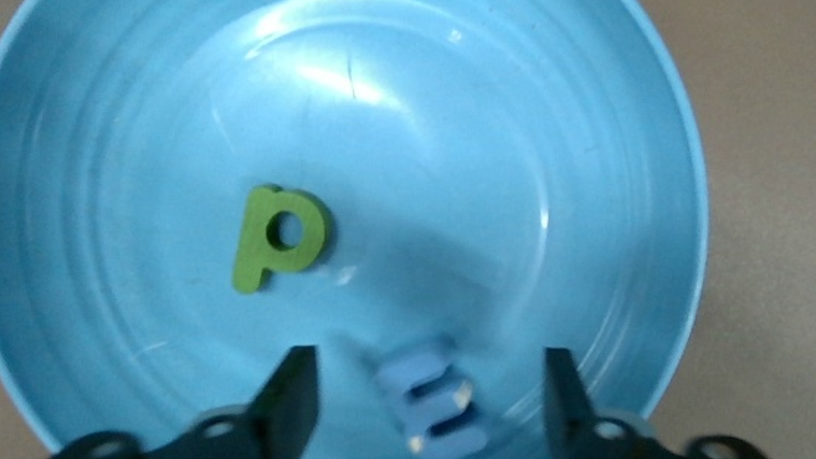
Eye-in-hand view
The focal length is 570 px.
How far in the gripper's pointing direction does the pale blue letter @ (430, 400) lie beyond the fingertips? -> 6 mm.
